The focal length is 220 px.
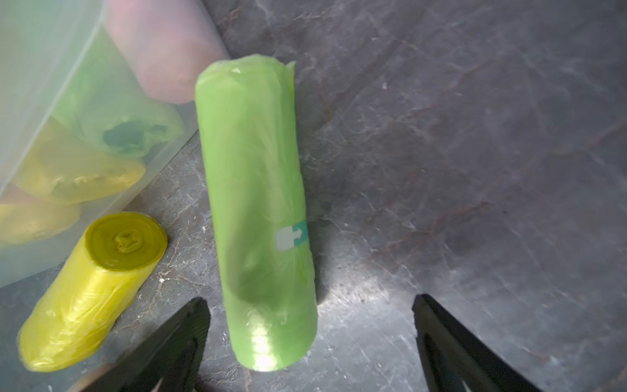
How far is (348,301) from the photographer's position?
0.462 ft

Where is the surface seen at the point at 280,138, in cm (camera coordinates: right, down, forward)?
(-1.4, -2.3, 10.4)

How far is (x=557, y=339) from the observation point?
0.11 meters

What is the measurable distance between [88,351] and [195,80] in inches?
9.08

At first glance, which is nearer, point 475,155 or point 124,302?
point 475,155

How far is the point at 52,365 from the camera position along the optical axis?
6.63 inches

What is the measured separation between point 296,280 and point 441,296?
0.278ft

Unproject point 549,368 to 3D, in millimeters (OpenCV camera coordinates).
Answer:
(124, 86, 113)

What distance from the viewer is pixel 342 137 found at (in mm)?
132

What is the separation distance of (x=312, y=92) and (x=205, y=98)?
0.199 ft

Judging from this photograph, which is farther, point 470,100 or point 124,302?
point 124,302

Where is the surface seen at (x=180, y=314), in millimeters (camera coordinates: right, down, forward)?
(-47, 43, 81)

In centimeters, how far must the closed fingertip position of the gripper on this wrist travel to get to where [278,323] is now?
2.1

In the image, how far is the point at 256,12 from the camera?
0.455ft

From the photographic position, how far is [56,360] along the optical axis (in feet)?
0.55

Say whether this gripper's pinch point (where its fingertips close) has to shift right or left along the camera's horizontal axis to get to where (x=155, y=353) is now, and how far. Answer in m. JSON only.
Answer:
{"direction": "left", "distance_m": 0.046}

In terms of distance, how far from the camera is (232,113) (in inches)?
3.97

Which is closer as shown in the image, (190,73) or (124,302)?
(190,73)

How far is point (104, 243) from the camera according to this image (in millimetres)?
144

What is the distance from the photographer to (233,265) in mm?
106

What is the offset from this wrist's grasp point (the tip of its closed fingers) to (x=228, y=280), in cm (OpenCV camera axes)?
(-4.0, -0.9, 1.3)

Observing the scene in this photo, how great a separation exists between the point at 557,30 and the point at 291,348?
0.19m

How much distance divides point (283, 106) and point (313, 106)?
0.03 m

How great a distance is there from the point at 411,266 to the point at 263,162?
100mm

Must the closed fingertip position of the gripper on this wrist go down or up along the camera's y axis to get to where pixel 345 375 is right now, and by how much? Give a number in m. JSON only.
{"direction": "down", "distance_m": 0.065}
